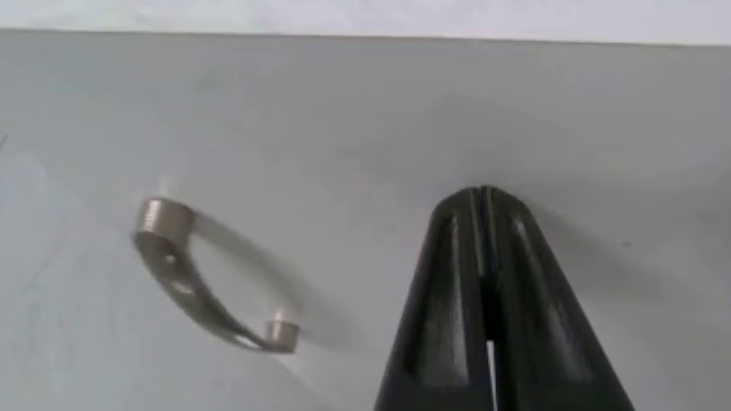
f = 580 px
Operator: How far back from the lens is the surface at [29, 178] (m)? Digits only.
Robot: 1.202
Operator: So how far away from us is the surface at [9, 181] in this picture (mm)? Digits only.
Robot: 1203
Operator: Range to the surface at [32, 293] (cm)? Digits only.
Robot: 107.1
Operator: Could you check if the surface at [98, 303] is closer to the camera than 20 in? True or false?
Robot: false
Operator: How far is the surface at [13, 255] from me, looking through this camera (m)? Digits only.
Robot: 1.118
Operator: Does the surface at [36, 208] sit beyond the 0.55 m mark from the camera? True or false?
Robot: true
